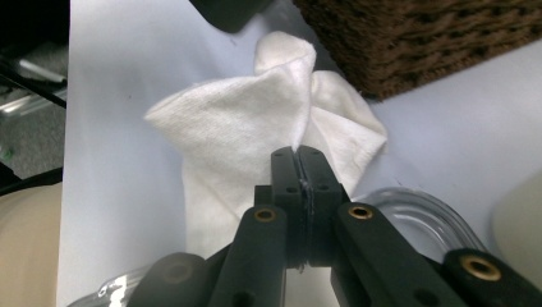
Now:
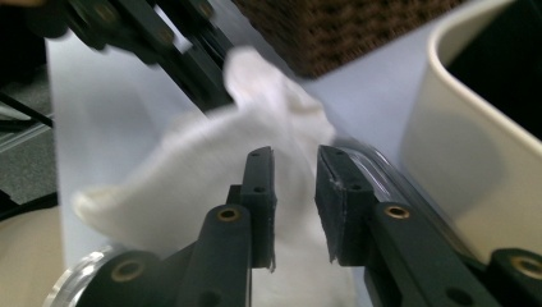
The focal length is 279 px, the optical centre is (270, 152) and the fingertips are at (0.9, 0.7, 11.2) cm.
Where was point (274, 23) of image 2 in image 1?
[337, 23]
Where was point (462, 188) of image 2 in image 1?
out of view
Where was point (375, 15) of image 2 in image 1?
[477, 29]
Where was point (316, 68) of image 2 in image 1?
[384, 89]
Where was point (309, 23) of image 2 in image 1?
[393, 33]
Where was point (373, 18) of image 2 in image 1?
[474, 32]
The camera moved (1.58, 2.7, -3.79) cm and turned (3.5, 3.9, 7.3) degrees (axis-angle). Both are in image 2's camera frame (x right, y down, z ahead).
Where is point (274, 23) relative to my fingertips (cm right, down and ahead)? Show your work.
Same point in image 1: (337, 23)
Lens distortion: small
Corrected for the turn = (337, 23) rotated by (-3.5, -3.9, -7.3) degrees = (301, 39)
Parallax in x = 301 - 274 = 27 px
Pixels from centre = 301 - 270 = 31 px
Depth = (focal length · move right - pixels from centre · move ahead) / parallax = (279 · 1.58 - 31 · (-3.79)) / 27 = (440.82 - (-117.49)) / 27 = 558.31 / 27 = 20.7 cm
Right of the camera = (x - centre x) · depth / focal length = (274 - 270) · 20.7 / 279 = 0.3 cm
Down from the camera = (y - centre y) · depth / focal length = (23 - 152) · 20.7 / 279 = -9.6 cm
From the fingertips = (right, down, depth) - fingertips = (0.3, -9.6, 20.7) - (0.9, 0.7, 11.2) = (-0.6, -10.3, 9.5) cm
Between the fingers? no
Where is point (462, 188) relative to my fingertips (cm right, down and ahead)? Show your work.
Same point in image 1: out of view, so can't triangulate
Estimated depth ≈ 12.0 cm
Right of the camera = (x - centre x) · depth / focal length = (462 - 270) · 12.0 / 279 = 8.3 cm
Down from the camera = (y - centre y) · depth / focal length = (188 - 152) · 12.0 / 279 = 1.5 cm
From the fingertips = (right, down, depth) - fingertips = (8.3, 1.5, 12.0) - (0.9, 0.7, 11.2) = (7.4, 0.8, 0.8) cm
Between the fingers? no
